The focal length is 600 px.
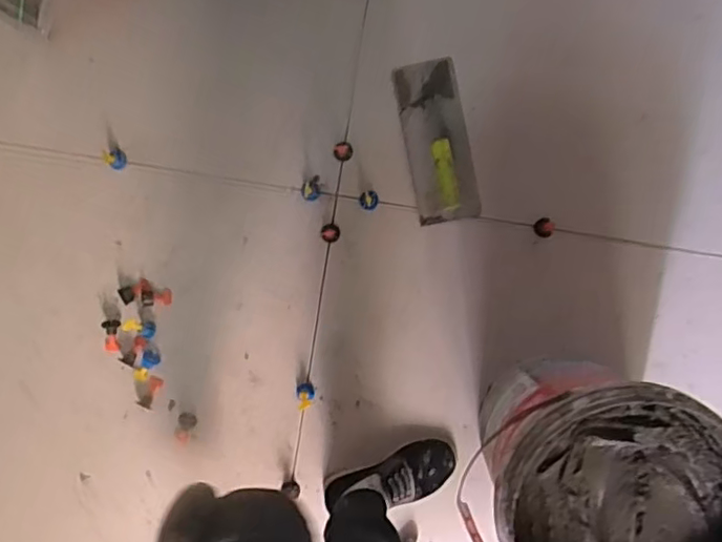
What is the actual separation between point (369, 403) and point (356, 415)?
31 millimetres

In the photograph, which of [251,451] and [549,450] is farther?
[251,451]

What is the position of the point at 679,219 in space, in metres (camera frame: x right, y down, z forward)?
(0.512, -0.084, 0.969)

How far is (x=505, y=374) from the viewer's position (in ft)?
3.39

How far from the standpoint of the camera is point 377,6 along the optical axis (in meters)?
0.99

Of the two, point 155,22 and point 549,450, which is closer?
point 549,450

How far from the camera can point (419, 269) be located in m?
1.04

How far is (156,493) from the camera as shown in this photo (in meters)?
1.08

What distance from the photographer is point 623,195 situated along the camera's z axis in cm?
98.1

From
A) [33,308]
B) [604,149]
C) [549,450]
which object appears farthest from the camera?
[33,308]

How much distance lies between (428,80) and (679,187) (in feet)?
1.43

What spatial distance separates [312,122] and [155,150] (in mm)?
278

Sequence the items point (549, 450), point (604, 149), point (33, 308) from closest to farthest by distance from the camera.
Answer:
point (549, 450) → point (604, 149) → point (33, 308)

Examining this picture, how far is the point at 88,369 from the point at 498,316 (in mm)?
733

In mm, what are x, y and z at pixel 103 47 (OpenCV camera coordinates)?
(-427, -370, 999)

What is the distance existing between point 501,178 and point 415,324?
286 millimetres

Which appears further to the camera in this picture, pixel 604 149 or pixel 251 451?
pixel 251 451

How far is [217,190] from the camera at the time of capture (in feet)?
3.43

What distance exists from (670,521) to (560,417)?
7.62 inches

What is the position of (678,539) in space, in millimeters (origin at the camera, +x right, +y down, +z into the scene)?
(383, 323, 726)

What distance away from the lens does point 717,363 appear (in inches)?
38.85

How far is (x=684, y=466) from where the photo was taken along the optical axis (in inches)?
29.17

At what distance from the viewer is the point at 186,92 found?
1028 millimetres
